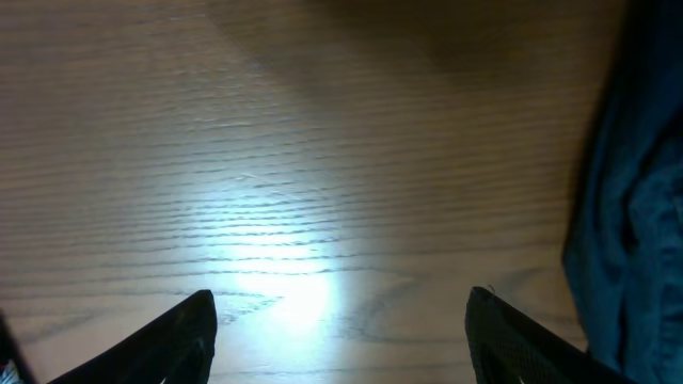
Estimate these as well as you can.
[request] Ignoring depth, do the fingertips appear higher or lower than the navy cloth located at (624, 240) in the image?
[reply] Lower.
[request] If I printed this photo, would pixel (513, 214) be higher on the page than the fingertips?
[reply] Yes.
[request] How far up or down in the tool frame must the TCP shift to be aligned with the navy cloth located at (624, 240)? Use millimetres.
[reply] Down by 32 millimetres.
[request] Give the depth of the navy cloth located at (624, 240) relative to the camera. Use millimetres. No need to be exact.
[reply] About 187 millimetres.
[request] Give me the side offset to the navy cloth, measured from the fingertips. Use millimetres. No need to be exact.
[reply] Right by 156 millimetres.
